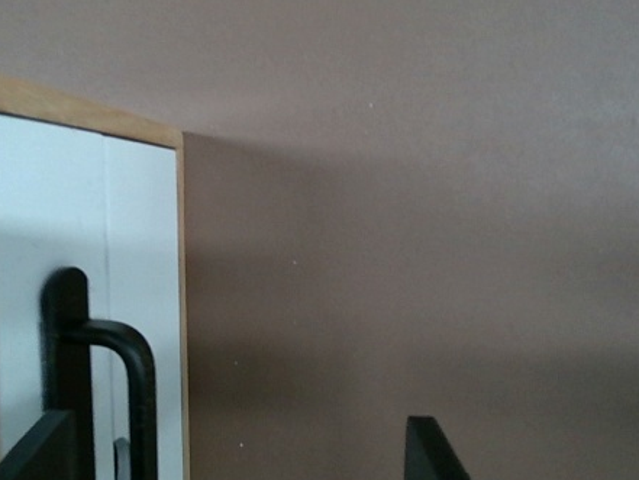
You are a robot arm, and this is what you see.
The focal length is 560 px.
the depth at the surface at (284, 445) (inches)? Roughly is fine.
14in
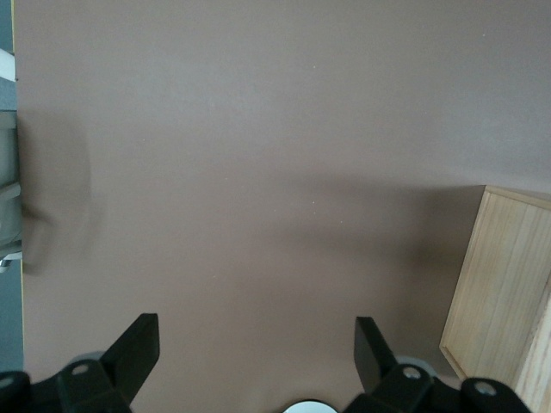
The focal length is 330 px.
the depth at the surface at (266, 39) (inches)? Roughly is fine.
23in
